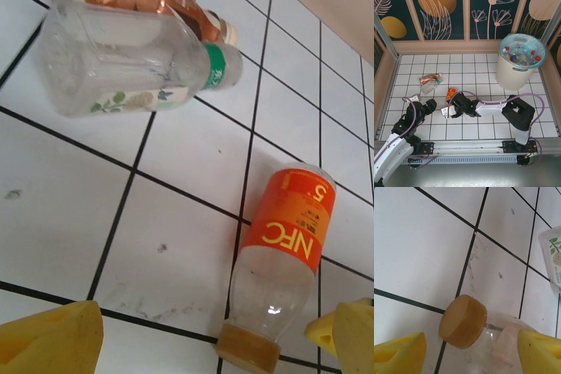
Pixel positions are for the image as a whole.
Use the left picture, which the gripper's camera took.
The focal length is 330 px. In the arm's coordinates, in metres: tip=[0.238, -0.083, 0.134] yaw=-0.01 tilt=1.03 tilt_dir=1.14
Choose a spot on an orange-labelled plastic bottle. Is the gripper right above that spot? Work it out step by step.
Orange-labelled plastic bottle: pixel (284, 241)
Going straight down, the gripper lands at: (94, 333)
Offset right in the picture ≈ 0.111 m
Offset up in the picture ≈ 0.061 m
Picture right, in the arm's axes = (cos(yaw), sin(yaw)) = (cos(-0.01), sin(-0.01)) = (1.000, -0.010)
Picture up, in the arm's axes = (-sin(yaw), cos(yaw)) = (0.010, 1.000)
Move = offset right · picture right + offset up · picture up = 0.111 · (1.000, -0.010) + 0.061 · (0.010, 1.000) = (0.112, 0.060) m
Goal = tip + move = (0.238, -0.083) + (0.112, 0.060) = (0.350, -0.023) m
Length of the move = √(0.112² + 0.060²) = 0.127 m
Lined up (within 0.02 m)? 0.127 ≥ 0.02, so no
